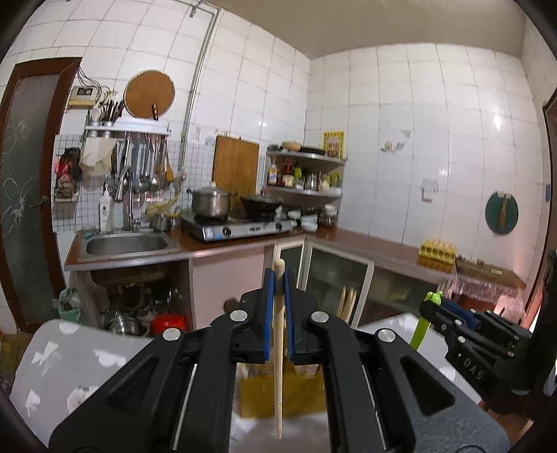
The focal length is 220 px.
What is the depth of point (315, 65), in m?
2.043
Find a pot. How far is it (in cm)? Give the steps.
Pixel: (209, 202)
Endpoints: (207, 186), (216, 217)
Size in pixels = sqrt((216 - 207)^2 + (217 - 186)^2) = 32 px
Real size: about 18.7 cm
Depth = focal length * real size / size in pixels = 220 * 18.7 / 32 = 128.6 cm
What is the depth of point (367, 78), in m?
1.656
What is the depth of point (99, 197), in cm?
98.1
